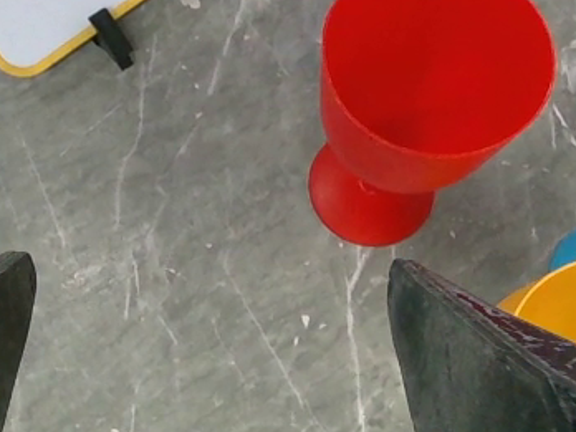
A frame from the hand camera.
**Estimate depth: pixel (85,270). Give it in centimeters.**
38.5 cm

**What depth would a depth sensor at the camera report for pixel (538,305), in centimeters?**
23.6 cm

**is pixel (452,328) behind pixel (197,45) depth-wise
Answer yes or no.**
No

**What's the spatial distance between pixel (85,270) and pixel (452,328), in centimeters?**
30.6 cm

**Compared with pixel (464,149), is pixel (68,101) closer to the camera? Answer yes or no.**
No

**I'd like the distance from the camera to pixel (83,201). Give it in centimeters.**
39.4 cm

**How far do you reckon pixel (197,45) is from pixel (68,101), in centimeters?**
9.2 cm

